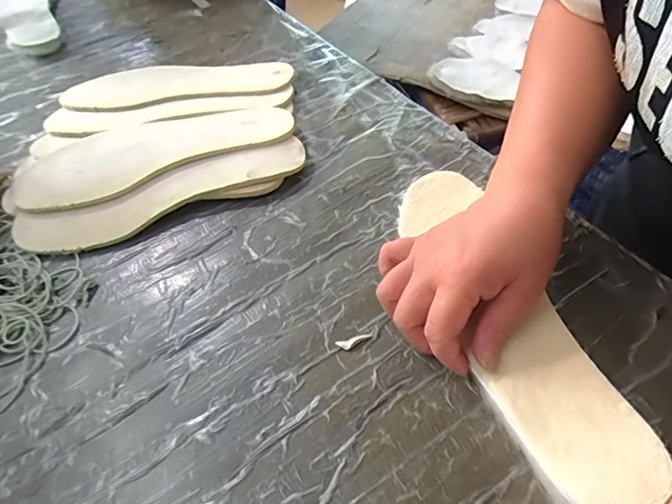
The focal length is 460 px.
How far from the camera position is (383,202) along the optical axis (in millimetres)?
402

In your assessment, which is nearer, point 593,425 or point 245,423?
point 593,425

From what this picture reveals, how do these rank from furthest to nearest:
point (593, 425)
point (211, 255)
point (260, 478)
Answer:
point (211, 255), point (260, 478), point (593, 425)

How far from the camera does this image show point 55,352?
1.136 feet

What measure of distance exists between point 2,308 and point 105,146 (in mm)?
174

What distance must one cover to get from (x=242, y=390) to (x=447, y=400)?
5.45 inches

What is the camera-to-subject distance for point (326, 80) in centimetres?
51.6

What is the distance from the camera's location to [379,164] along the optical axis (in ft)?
1.399

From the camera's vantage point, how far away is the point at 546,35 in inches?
13.70

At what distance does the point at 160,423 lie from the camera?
306mm

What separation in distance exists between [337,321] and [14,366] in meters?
0.237

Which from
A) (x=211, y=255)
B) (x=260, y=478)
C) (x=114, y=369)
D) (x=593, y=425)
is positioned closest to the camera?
(x=593, y=425)

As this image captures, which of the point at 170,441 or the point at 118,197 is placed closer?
the point at 170,441

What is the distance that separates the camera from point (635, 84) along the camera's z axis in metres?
0.280

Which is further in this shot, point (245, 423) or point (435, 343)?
point (245, 423)

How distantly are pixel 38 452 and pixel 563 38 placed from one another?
0.460 meters

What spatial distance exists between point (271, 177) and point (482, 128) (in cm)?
46.0

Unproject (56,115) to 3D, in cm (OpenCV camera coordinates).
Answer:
(-28.9, -14.2, 48.3)

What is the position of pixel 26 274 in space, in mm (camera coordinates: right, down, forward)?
(-254, 18, 384)

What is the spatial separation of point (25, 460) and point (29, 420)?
2.6 cm

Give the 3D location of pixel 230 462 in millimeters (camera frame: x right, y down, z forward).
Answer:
(-66, 132, 288)

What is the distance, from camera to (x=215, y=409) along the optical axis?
309 mm

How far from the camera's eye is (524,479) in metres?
0.264
